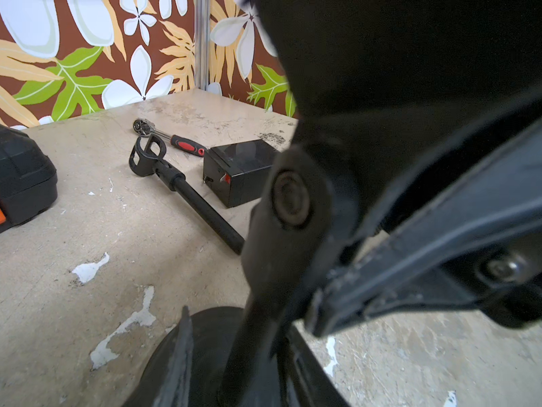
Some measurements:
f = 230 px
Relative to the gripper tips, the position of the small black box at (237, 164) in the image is higher.
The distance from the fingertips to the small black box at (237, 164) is 21 cm.
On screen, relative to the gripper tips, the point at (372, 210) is higher.
